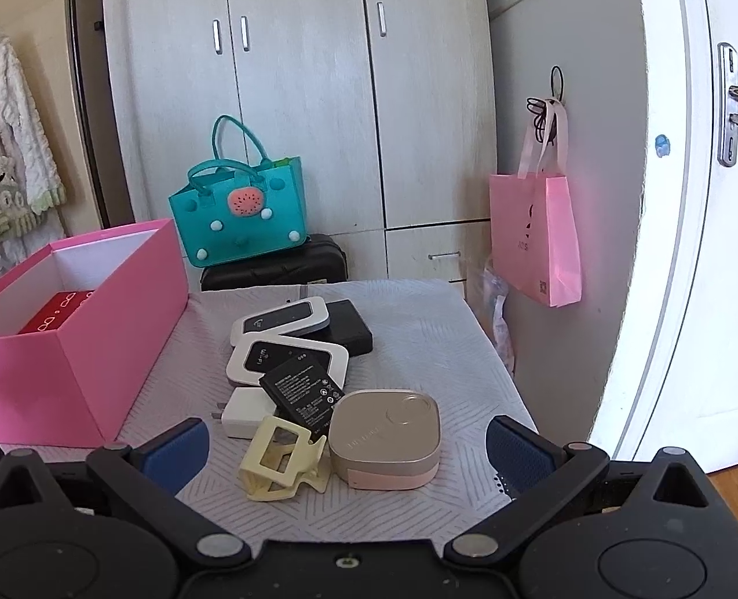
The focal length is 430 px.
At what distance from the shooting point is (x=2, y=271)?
110.3cm

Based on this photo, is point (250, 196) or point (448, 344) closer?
point (448, 344)

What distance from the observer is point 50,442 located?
0.908 ft

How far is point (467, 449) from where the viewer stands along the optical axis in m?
0.280

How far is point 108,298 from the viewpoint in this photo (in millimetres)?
309

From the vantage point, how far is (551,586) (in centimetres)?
4.4

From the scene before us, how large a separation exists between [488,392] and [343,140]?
939 mm

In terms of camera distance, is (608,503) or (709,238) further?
(709,238)

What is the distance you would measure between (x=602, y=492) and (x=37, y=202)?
1361mm

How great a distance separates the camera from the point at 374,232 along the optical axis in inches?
48.69

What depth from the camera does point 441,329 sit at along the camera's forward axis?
0.433 meters

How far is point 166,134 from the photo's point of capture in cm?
101.7

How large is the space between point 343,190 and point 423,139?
26.5 cm

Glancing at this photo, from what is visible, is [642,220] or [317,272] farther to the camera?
[317,272]

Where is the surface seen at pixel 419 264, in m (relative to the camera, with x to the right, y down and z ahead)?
(0.153, -0.107, 1.301)

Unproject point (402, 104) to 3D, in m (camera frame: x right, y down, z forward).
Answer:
(0.096, -0.531, 1.091)

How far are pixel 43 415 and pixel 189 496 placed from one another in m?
0.147

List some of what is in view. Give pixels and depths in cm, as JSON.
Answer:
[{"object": "white charger plug", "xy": [245, 412], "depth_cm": 29.6}, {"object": "black slab", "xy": [350, 329], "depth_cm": 40.7}]
